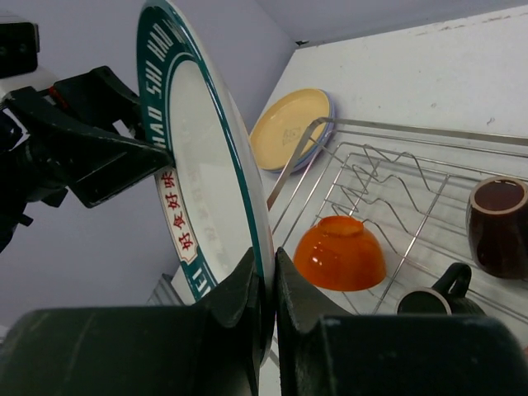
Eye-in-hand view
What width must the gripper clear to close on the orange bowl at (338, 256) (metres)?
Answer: I'd put it at 0.103 metres.
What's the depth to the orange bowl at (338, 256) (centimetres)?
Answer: Around 36.3 centimetres.
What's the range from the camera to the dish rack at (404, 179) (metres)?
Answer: 0.462 metres from the camera.
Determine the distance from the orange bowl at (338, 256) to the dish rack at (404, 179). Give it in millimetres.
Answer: Looks like 178 millimetres.
